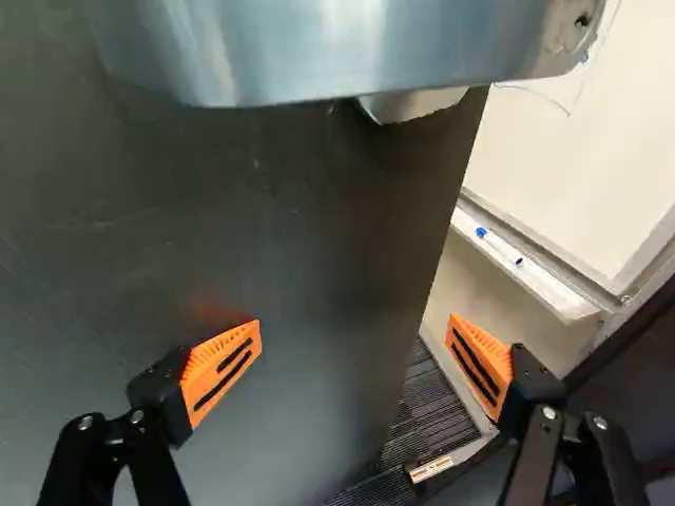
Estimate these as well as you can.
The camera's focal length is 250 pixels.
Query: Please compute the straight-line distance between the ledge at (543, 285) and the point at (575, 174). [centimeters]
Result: It's about 19.0 cm.
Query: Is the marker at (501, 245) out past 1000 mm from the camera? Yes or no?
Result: no
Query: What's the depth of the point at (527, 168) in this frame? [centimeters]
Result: The depth is 46.7 cm.
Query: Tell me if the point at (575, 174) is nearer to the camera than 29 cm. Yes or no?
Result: no
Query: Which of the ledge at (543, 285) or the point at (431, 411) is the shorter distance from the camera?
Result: The ledge at (543, 285), by the look of it.
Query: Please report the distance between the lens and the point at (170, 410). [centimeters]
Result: Its depth is about 10.3 cm.
